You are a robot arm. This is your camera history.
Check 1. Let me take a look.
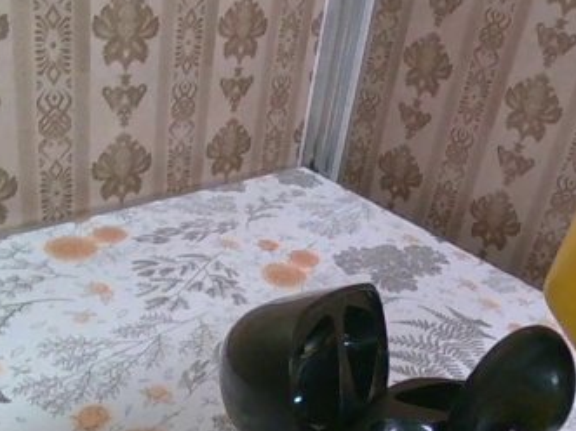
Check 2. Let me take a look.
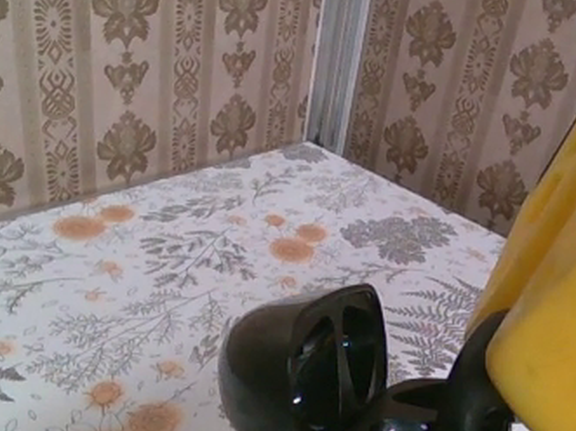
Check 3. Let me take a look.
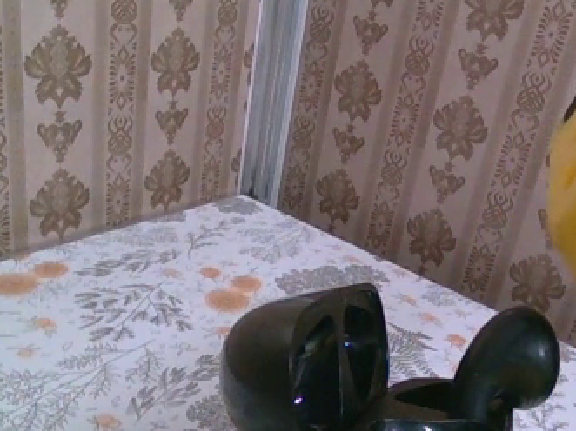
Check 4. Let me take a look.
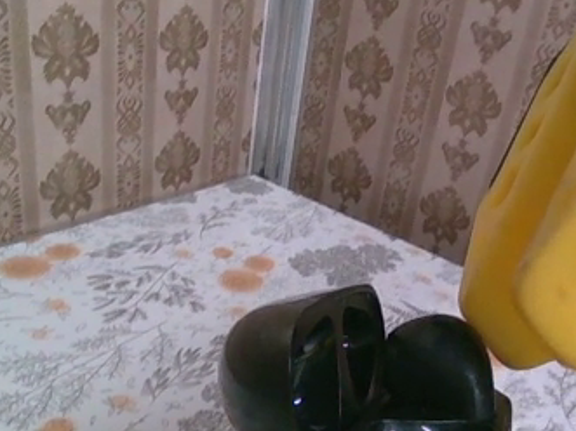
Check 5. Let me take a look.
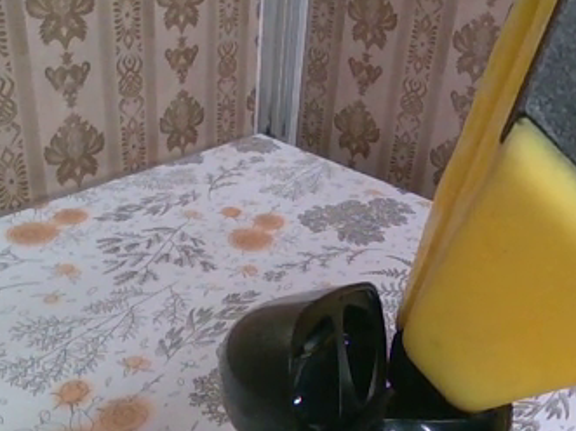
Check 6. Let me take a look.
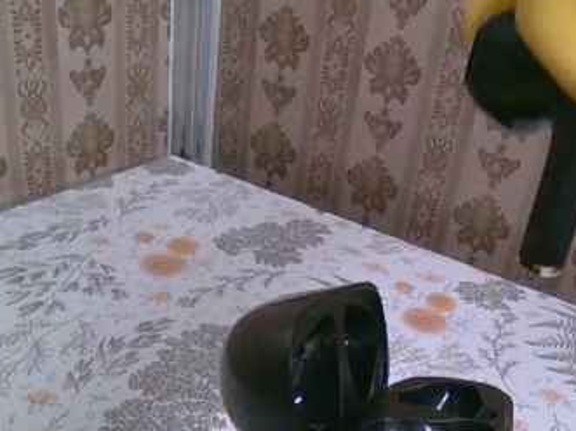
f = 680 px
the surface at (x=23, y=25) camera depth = 70 cm
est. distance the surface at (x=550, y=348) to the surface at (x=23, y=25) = 57 cm
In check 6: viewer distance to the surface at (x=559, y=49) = 7 cm
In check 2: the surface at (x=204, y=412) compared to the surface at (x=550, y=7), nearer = The surface at (x=204, y=412)
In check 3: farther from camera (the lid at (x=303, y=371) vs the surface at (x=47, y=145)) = The surface at (x=47, y=145)
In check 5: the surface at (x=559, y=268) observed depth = 7 cm
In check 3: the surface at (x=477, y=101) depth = 74 cm
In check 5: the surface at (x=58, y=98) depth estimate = 69 cm
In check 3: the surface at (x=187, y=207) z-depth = 86 cm
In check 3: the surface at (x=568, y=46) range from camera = 67 cm
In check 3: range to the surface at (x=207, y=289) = 66 cm
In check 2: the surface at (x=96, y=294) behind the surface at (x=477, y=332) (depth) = 44 cm
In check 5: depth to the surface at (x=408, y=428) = 8 cm
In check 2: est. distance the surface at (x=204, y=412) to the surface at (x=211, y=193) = 31 cm
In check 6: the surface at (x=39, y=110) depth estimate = 74 cm
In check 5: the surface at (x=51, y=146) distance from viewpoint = 70 cm
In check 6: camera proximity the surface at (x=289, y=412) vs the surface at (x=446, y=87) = The surface at (x=289, y=412)
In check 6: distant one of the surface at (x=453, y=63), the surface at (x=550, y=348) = The surface at (x=453, y=63)
